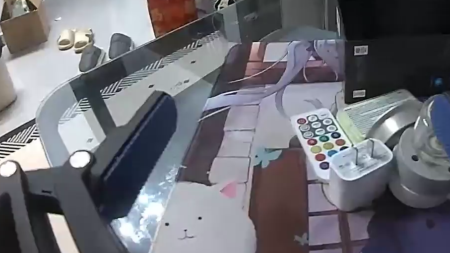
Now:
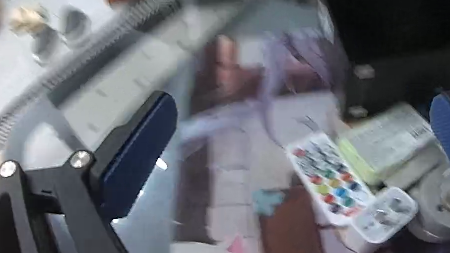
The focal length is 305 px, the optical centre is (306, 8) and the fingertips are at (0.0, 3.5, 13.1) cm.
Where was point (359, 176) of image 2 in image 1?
[351, 141]
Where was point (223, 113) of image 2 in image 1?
[243, 92]
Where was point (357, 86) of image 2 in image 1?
[354, 64]
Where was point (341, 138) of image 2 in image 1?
[340, 112]
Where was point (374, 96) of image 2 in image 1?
[373, 79]
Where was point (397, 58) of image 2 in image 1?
[391, 37]
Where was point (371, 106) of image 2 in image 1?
[370, 88]
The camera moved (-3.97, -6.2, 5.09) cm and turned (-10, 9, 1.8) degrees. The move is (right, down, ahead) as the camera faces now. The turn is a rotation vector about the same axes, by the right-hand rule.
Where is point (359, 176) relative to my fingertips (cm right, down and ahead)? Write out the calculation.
Same point in image 1: (351, 141)
Lens distortion: too large to triangulate
Estimated depth ≈ 21.2 cm
Right of the camera ≈ 4.2 cm
Down from the camera ≈ 13.3 cm
Offset = (right, down, depth) − fingertips = (4.2, 13.3, 21.2) − (0.0, 3.5, 13.1) = (4.2, 9.8, 8.1) cm
Between the fingers? no
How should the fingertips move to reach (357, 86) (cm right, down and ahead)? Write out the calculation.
Same point in image 1: (354, 64)
Lens distortion: small
With the camera's turn undone = (354, 64) rotated by (10, -9, -1.8) degrees = (306, 9)
Parallax in y = 9 − 86 = -77 px
Pixels from centre = 9 − 8 = 1 px
Depth = (focal length × move down − pixels from centre × move ahead) ÷ parallax = (305 × (-6.2) − 1 × 5.09) ÷ (-77) = (-1891 − 5.09) ÷ (-77) = -1896.09 ÷ (-77) = 24.6 cm
Right of the camera ≈ 4.3 cm
Down from the camera ≈ 6.6 cm
Offset = (right, down, depth) − fingertips = (4.3, 6.6, 24.6) − (0.0, 3.5, 13.1) = (4.3, 3.1, 11.5) cm
Between the fingers? no
